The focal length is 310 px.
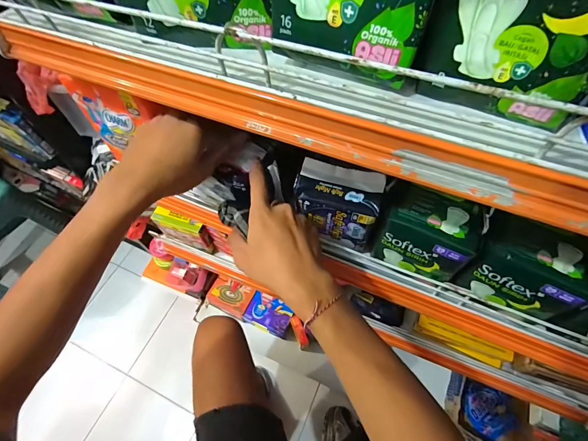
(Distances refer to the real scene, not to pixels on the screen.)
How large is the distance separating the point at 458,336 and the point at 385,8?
486 millimetres

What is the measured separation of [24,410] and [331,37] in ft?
4.181

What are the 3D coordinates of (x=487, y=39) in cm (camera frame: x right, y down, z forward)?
(11.8, -11.0, 18.6)

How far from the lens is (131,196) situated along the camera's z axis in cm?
30.4

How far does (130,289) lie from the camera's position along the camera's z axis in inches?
50.24

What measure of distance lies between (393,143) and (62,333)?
0.362 meters

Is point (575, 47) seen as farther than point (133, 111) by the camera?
No

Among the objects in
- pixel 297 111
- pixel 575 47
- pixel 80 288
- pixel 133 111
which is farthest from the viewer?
pixel 133 111

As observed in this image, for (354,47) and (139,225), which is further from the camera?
(139,225)

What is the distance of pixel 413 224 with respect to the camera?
336mm

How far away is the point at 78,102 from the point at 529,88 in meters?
0.500

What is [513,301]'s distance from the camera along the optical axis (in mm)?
342

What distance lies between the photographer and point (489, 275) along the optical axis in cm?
33.5

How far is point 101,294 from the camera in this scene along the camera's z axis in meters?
1.195

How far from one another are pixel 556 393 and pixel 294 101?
59.7 cm

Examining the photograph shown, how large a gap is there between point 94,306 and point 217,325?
0.866 m

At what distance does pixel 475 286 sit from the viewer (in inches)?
14.33

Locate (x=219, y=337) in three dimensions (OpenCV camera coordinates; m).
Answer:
(-0.142, 0.224, 0.587)

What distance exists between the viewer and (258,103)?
256 mm

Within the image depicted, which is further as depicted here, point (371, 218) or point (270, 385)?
point (270, 385)

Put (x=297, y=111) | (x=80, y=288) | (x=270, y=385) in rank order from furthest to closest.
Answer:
1. (x=270, y=385)
2. (x=80, y=288)
3. (x=297, y=111)

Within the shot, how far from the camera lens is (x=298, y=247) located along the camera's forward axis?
31.6cm

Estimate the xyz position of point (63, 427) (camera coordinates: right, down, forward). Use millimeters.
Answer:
(-699, 630, 933)
